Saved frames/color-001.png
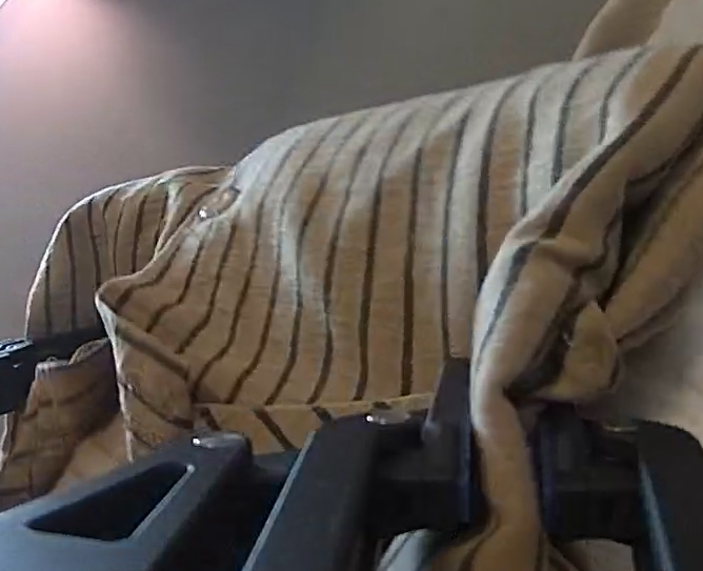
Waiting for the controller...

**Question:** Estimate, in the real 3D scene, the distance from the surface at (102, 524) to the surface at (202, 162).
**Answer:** 106.8 centimetres

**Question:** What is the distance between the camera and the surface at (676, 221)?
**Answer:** 11.9 centimetres

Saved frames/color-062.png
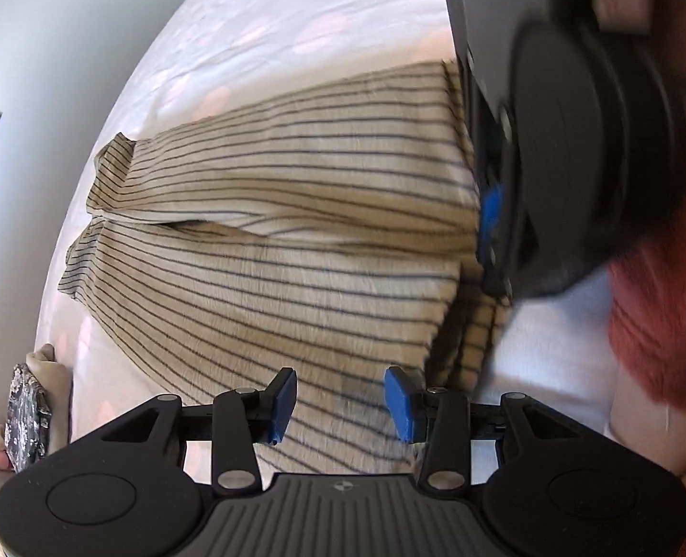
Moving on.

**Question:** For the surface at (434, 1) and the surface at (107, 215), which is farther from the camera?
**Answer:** The surface at (107, 215)

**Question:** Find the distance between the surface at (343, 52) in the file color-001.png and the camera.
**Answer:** 118.8 centimetres

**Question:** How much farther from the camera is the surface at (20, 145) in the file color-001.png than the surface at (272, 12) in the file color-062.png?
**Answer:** 62.1 centimetres

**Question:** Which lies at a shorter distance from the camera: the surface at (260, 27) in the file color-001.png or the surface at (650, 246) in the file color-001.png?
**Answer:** The surface at (650, 246) in the file color-001.png

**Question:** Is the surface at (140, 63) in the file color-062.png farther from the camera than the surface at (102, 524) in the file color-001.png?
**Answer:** Yep

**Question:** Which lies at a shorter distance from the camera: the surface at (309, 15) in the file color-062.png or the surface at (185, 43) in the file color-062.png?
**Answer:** The surface at (309, 15) in the file color-062.png

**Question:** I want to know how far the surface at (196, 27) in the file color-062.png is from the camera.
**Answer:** 58.9 centimetres

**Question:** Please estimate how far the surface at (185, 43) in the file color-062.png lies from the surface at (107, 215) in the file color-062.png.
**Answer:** 47.4 centimetres

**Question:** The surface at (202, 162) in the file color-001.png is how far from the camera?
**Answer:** 111.0 centimetres

